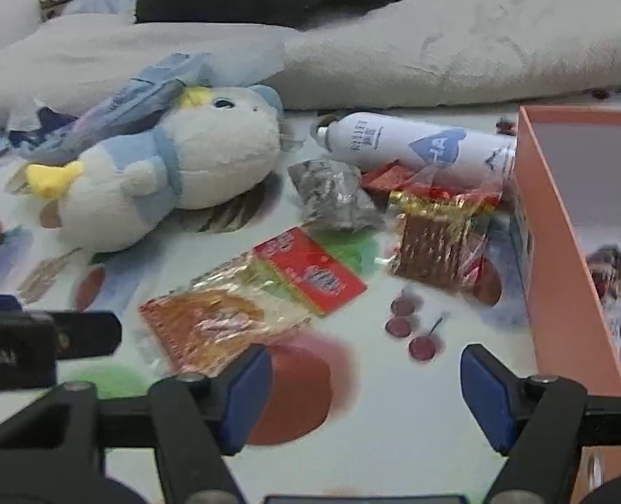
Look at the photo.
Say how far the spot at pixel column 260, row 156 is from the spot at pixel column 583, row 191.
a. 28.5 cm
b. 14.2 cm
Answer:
a
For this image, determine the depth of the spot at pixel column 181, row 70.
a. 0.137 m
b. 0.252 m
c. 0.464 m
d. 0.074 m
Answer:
c
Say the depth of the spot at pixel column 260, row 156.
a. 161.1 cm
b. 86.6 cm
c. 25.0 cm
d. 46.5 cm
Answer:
d
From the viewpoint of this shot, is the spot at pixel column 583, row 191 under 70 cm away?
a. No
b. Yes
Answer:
b
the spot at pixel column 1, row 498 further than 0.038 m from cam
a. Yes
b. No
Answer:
a
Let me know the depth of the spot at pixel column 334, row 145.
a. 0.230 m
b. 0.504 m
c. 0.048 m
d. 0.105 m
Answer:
b
